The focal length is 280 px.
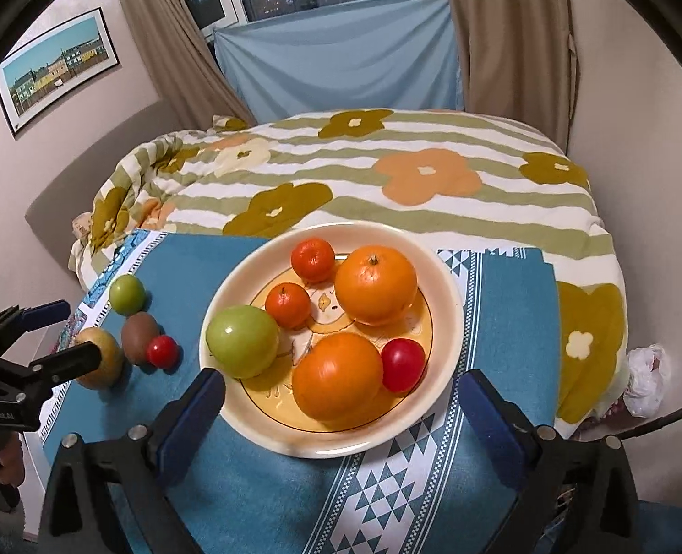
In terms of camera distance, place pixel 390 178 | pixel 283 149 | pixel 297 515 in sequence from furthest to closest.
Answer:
1. pixel 283 149
2. pixel 390 178
3. pixel 297 515

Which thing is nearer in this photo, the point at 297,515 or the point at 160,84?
the point at 297,515

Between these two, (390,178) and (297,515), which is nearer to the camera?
(297,515)

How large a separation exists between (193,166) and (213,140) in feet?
0.87

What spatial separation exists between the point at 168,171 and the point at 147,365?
1132 mm

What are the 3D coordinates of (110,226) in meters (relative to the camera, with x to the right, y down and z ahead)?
(-0.945, -0.224, 0.851)

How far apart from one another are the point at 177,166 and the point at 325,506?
1336 millimetres

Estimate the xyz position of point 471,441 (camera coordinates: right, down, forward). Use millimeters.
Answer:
(85, 105, 144)

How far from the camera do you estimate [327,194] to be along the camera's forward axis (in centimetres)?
68.0

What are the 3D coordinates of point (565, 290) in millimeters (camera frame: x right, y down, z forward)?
(386, 16, 369)

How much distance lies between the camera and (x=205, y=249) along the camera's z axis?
0.35 meters

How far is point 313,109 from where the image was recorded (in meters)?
1.36

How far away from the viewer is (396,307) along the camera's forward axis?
0.18 meters

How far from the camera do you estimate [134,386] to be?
22.2 cm

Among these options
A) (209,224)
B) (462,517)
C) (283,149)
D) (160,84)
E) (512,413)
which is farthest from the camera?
(160,84)

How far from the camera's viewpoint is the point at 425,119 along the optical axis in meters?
0.86

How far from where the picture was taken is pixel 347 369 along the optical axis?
142 mm

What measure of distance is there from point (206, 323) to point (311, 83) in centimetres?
149.4

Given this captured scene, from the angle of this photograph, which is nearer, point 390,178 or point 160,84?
point 390,178

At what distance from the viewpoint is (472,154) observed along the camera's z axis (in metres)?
0.69

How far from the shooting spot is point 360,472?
149 mm

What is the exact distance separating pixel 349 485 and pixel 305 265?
6.86 inches

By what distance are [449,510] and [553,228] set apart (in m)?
0.56
